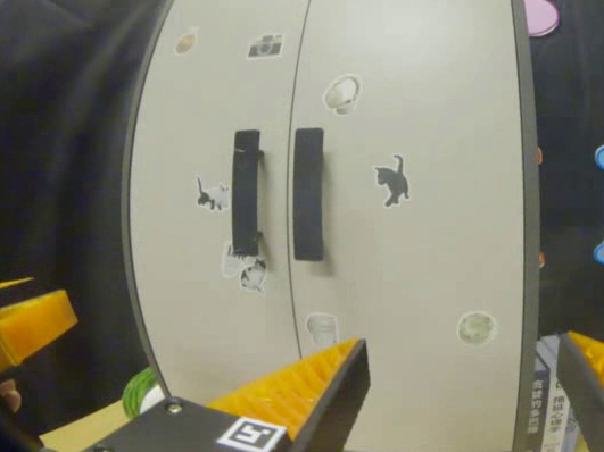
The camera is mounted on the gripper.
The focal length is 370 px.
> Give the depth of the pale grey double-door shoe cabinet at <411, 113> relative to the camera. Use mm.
About 357 millimetres from the camera.
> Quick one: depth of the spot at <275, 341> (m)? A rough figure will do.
0.45 metres from the camera.
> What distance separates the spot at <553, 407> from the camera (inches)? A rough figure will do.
It's 15 inches away.
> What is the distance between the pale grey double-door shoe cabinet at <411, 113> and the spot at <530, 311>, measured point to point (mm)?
roughly 287 millimetres
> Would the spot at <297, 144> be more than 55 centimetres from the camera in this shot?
No.
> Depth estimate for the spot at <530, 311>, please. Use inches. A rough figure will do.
About 13 inches.
